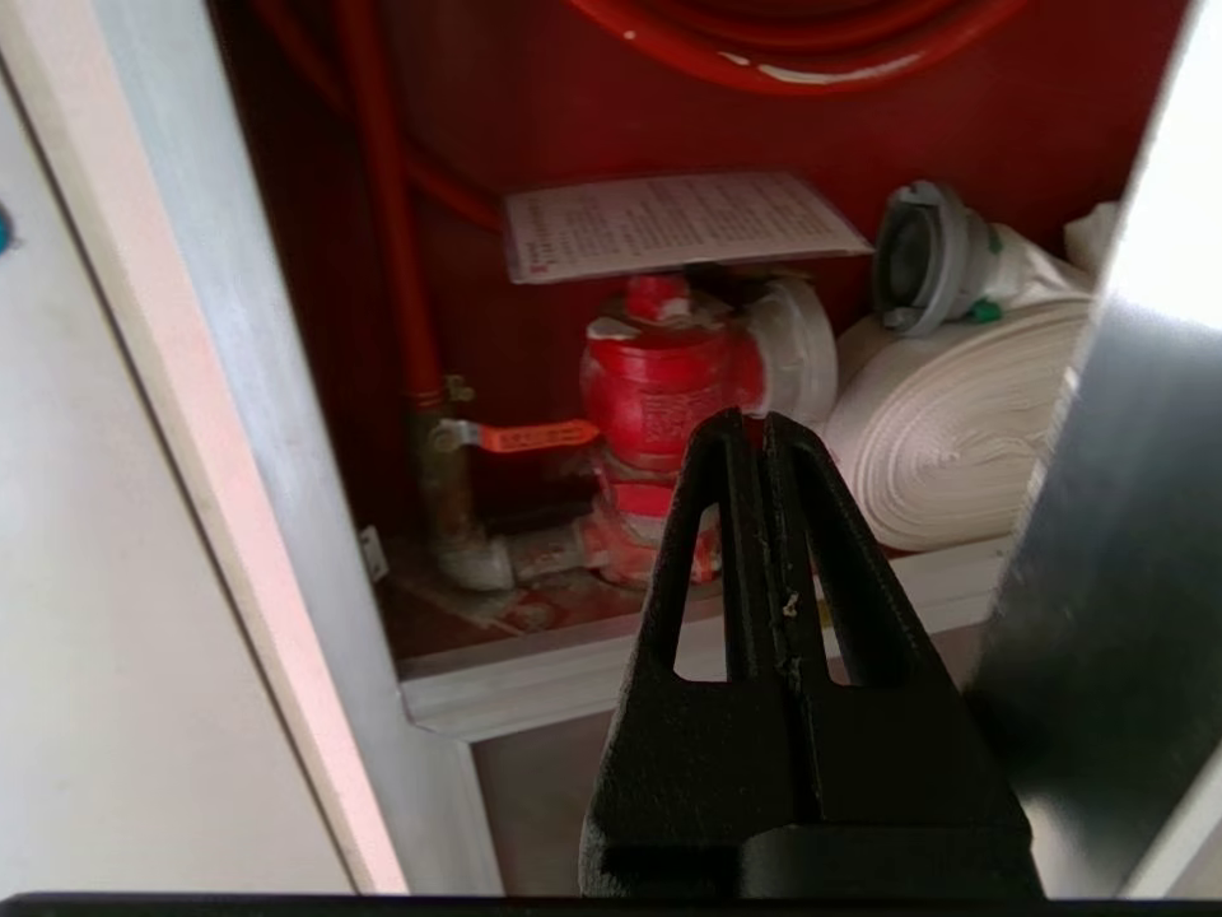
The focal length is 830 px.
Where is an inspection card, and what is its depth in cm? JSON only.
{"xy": [681, 222], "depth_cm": 49.6}
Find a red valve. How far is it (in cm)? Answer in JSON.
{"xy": [661, 383], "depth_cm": 53.2}
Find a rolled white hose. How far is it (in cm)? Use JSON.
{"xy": [961, 422], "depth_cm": 63.3}
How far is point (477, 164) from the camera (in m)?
0.546
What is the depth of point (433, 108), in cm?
52.0
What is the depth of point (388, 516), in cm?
66.0
